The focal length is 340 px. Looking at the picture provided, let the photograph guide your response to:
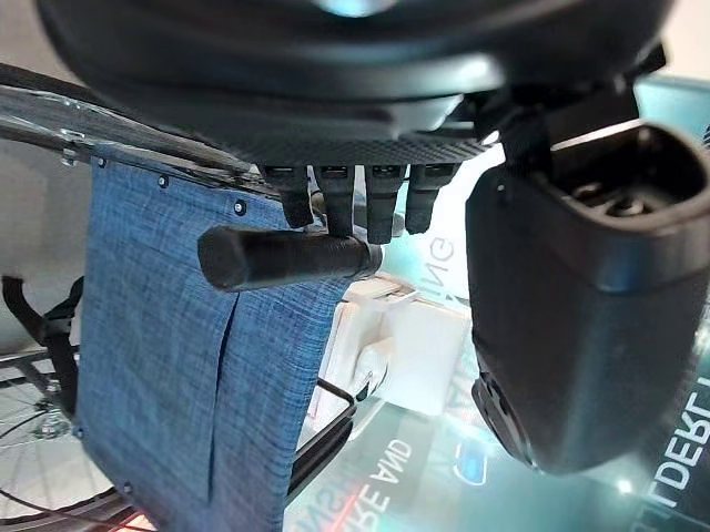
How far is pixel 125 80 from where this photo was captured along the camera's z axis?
0.156 ft

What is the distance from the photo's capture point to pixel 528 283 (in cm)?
6.3

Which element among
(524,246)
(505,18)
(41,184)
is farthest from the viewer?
(41,184)

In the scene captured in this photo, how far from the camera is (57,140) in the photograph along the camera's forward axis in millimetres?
380

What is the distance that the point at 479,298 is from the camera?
80 millimetres

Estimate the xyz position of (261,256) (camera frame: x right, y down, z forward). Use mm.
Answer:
(-41, -7, 121)

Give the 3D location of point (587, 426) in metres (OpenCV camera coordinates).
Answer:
(0.040, 0.028, 0.064)

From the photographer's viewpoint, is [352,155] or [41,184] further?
[41,184]

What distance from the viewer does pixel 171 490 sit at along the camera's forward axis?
1.378 ft

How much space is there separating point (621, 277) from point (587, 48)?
0.03 m

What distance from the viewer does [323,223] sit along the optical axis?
0.17 m

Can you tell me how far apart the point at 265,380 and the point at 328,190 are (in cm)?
26.5

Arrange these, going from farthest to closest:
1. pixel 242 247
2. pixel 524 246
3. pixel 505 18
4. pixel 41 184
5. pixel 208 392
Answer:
1. pixel 41 184
2. pixel 208 392
3. pixel 242 247
4. pixel 524 246
5. pixel 505 18

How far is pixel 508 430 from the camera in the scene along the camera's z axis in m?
0.09

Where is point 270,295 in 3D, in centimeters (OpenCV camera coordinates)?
(-9.9, 1.8, 32.4)

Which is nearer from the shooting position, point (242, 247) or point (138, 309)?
point (242, 247)

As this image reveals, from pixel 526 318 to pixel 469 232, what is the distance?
2.3 cm

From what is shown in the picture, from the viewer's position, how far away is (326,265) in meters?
0.15

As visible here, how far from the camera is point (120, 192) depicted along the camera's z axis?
16.06 inches

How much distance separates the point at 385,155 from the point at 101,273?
51.3cm

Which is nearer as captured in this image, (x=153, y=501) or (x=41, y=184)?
(x=153, y=501)

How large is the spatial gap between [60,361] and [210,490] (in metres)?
0.54

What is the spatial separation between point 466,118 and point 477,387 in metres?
0.08
